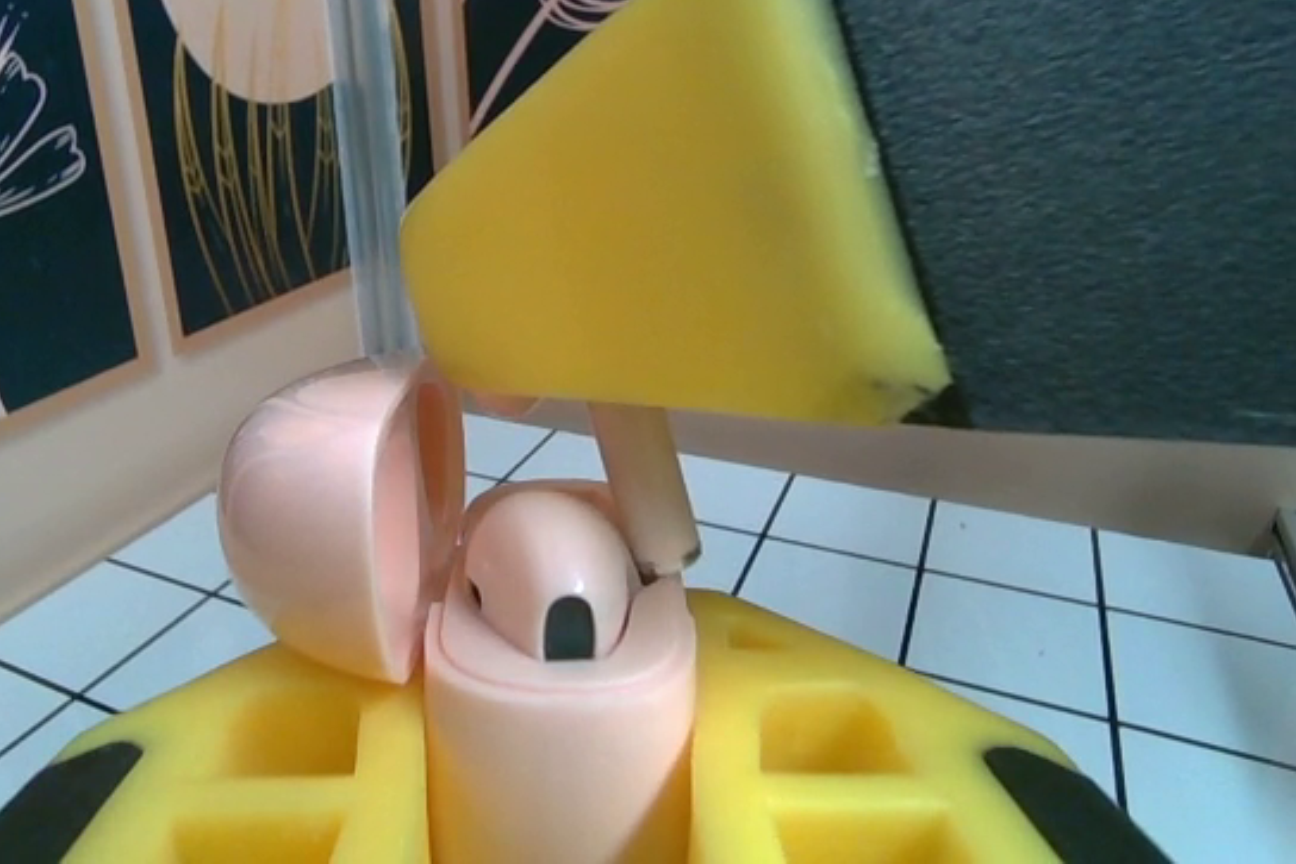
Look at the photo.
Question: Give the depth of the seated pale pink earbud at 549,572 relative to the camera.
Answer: Close to 7.3 cm.

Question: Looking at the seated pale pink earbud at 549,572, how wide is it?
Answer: 1.4 cm wide.

